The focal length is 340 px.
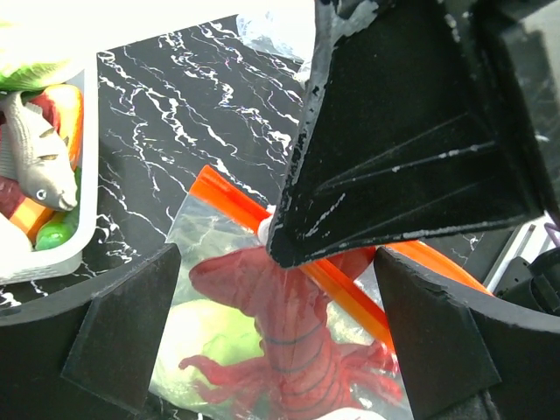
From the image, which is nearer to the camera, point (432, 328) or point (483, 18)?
point (483, 18)

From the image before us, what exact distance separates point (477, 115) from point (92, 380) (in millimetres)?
106

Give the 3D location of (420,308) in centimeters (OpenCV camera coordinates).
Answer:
(4.0, 2.7, 9.7)

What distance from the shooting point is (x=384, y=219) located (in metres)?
0.101

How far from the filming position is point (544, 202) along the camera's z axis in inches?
2.92

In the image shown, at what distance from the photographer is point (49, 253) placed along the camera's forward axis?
0.291 meters

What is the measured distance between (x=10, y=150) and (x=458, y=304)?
453 millimetres

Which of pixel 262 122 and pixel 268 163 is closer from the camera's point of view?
pixel 268 163

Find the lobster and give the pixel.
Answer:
(289, 341)

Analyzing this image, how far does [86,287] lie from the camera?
9.4cm

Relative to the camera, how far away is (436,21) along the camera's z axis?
6.2 cm

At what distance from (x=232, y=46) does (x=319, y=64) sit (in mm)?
724

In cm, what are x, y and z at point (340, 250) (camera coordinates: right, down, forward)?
(2.0, 1.2, 11.3)

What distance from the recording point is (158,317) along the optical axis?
0.408 feet

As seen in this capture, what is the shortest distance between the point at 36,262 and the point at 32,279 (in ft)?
0.338

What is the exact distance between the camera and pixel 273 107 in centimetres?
62.5

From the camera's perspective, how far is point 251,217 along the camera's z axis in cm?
12.5

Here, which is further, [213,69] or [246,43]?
[246,43]
